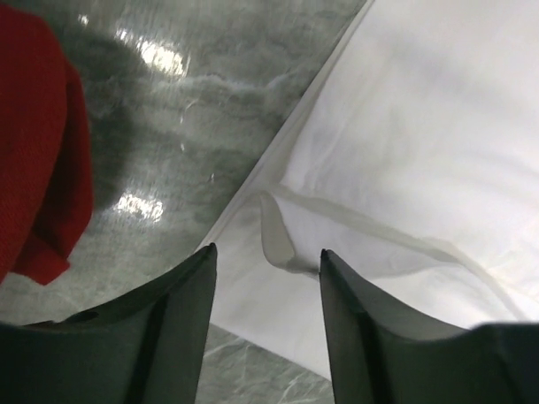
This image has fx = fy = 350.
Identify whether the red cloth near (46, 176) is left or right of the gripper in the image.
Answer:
left
